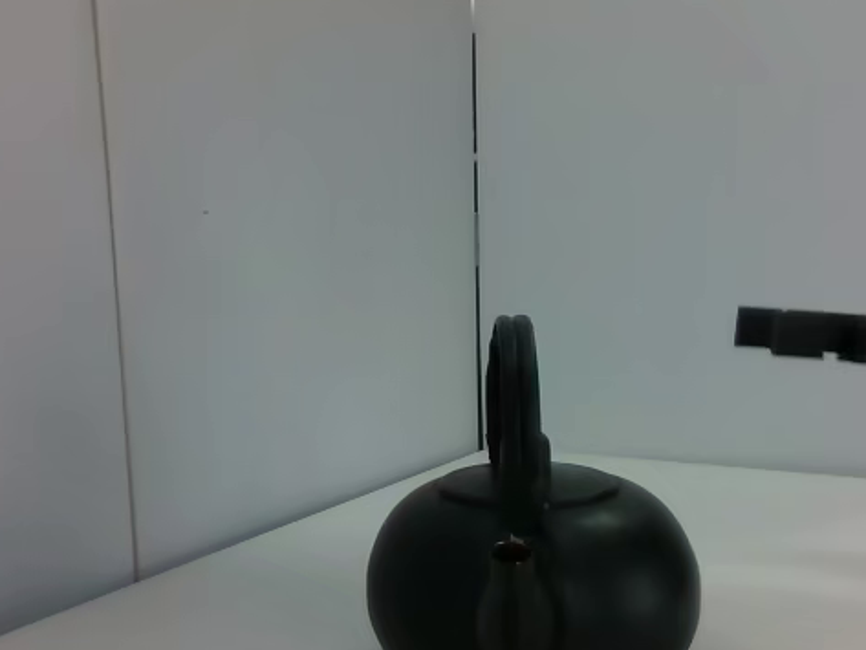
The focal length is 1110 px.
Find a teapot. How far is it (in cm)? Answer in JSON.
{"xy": [535, 583], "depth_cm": 39.4}
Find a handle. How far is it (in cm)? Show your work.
Pixel: (520, 449)
Opposite edges: (501, 317), (530, 533)
Apparent span = √((530 - 501)² + (533 - 317)²) = 218 px
Real span ≈ 8.5 cm
Depth = focal length · real span / apparent span = 1110 · 8.5 / 218 = 43.3 cm
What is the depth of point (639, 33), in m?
0.844
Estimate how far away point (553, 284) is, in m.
0.920
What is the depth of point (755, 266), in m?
0.831
